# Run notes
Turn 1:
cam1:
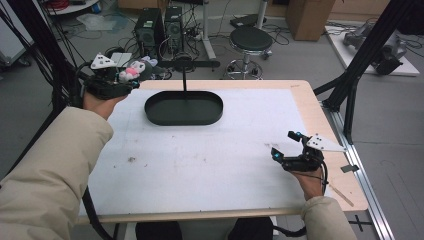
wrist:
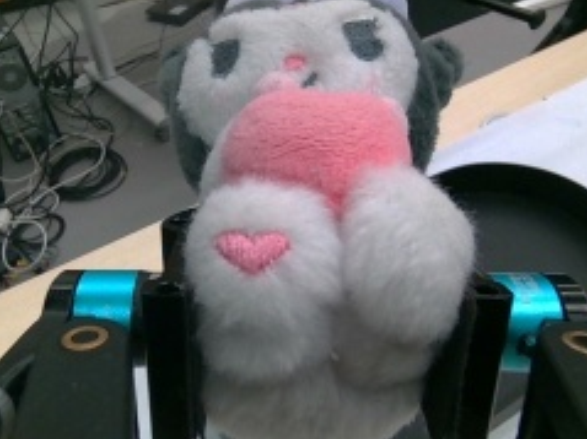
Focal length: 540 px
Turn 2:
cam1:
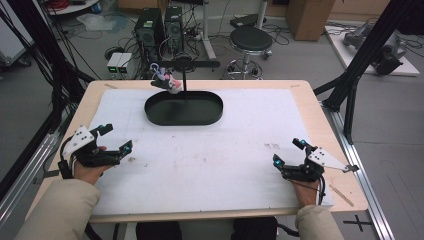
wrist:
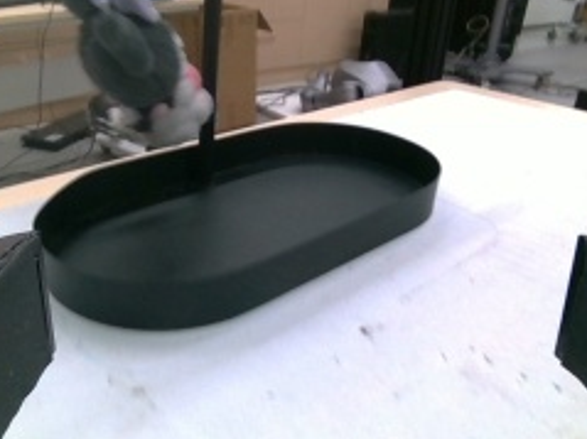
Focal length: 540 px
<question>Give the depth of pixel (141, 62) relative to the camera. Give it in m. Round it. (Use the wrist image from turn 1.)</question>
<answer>About 1.9 meters from the camera.</answer>
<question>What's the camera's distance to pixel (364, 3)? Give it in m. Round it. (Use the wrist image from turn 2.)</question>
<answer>The camera is 3.4 meters from pixel (364, 3).</answer>
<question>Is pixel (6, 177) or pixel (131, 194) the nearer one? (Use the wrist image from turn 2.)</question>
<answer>That would be pixel (131, 194).</answer>
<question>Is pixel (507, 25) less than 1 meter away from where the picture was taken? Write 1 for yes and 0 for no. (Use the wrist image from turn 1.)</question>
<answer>0</answer>
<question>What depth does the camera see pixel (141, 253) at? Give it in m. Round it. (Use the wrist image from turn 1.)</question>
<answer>Pixel (141, 253) sits about 0.4 meters away.</answer>
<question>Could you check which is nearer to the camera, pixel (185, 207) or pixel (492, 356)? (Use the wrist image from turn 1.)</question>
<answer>I'd say pixel (492, 356).</answer>
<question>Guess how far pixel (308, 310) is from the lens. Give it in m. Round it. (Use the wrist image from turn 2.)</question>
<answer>Around 0.3 meters.</answer>
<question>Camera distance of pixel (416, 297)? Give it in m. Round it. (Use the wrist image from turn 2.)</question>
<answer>About 0.3 meters from the camera.</answer>
